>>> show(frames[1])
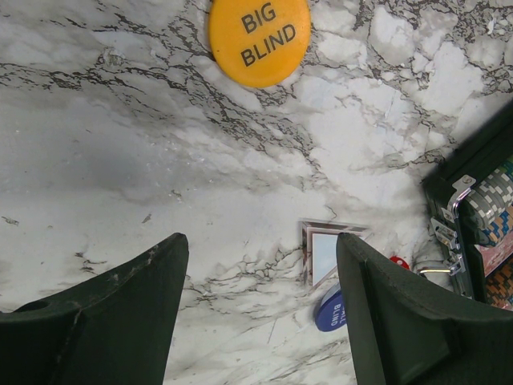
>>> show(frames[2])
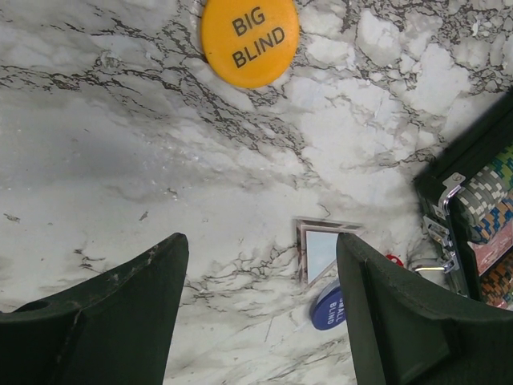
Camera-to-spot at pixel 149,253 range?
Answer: ~11.7 centimetres
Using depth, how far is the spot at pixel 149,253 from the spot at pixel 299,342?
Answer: ~24.6 centimetres
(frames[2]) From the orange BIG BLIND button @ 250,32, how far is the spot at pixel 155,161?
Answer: ~7.6 centimetres
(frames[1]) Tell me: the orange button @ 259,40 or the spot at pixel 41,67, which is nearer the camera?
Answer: The spot at pixel 41,67
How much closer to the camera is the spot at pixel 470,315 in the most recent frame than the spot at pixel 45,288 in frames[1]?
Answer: 11.8 centimetres
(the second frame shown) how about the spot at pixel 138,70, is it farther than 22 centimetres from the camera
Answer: No
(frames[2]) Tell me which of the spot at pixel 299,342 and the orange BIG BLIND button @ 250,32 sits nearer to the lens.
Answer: The orange BIG BLIND button @ 250,32
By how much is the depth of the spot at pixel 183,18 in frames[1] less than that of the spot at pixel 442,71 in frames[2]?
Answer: 8.7 centimetres
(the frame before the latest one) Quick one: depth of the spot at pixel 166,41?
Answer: ~14.3 centimetres
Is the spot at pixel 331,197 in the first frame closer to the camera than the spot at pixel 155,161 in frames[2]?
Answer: No
